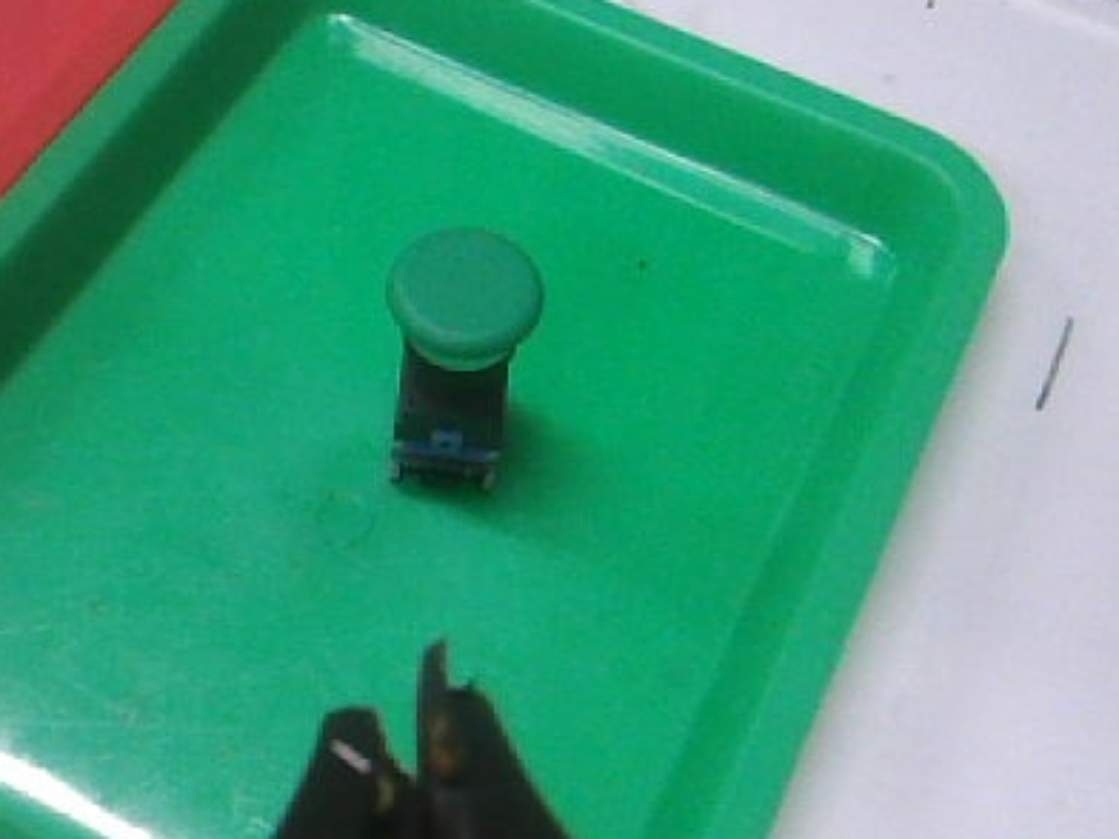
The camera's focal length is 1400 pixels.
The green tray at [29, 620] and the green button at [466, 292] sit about 14.4 cm from each other.
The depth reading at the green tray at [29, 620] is 37.0 cm.
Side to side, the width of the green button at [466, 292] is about 3.7 cm.
